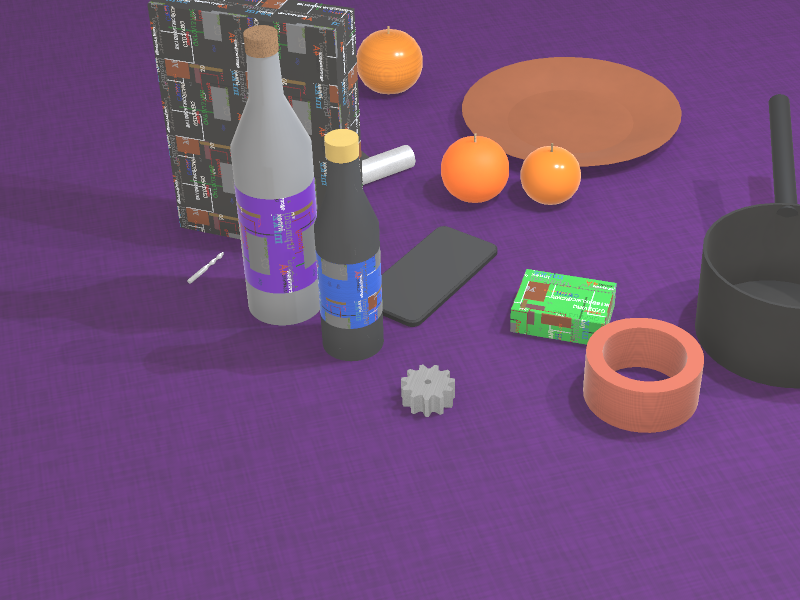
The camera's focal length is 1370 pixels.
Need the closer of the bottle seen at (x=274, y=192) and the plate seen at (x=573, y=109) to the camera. bottle
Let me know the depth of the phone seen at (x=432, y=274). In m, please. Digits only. 1.41
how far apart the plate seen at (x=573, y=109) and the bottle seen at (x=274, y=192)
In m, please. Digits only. 0.54
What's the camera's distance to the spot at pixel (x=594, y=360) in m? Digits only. 1.24
